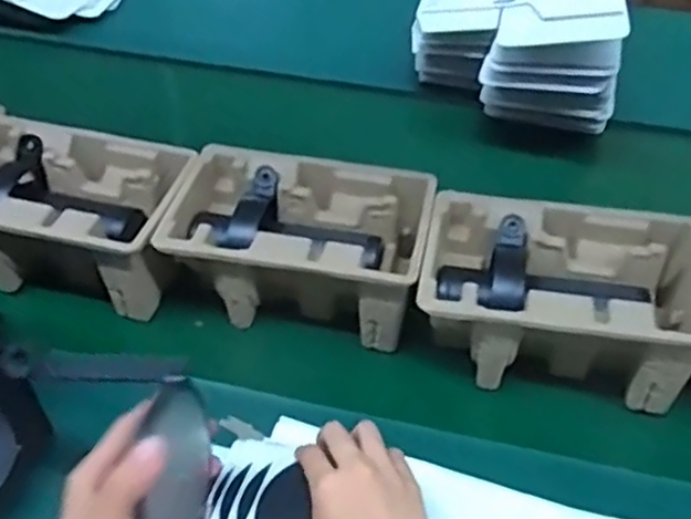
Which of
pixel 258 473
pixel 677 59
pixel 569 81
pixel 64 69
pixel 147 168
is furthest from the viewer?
pixel 64 69

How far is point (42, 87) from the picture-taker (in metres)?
1.25

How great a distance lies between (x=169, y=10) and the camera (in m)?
1.17

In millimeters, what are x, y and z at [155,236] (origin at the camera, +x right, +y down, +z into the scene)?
(-159, -19, 609)

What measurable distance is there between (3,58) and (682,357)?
111.0 cm

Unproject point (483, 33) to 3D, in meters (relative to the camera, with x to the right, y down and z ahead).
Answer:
(0.173, -0.282, 0.913)

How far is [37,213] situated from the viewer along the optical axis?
62.2 centimetres

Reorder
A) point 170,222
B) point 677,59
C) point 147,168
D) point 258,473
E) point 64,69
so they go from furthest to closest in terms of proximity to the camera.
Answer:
point 64,69 → point 677,59 → point 147,168 → point 170,222 → point 258,473

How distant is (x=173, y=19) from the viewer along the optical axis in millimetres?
1159

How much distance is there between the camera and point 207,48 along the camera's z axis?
3.633 ft

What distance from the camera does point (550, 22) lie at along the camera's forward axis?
2.890 feet

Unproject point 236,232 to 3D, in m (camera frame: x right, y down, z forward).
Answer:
(-0.094, -0.023, 0.627)

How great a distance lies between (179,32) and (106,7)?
0.415 ft

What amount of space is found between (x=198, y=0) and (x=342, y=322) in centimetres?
75.3

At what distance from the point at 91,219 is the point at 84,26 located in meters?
0.60

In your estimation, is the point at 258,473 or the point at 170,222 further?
the point at 170,222

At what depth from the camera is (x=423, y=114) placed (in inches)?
40.82

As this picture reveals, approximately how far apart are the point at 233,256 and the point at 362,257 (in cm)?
10.6

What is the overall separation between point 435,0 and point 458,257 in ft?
1.65

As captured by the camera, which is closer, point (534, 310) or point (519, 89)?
point (534, 310)

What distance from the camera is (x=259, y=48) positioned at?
1.12m

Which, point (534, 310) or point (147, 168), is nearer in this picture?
point (534, 310)

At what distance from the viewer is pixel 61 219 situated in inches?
24.14
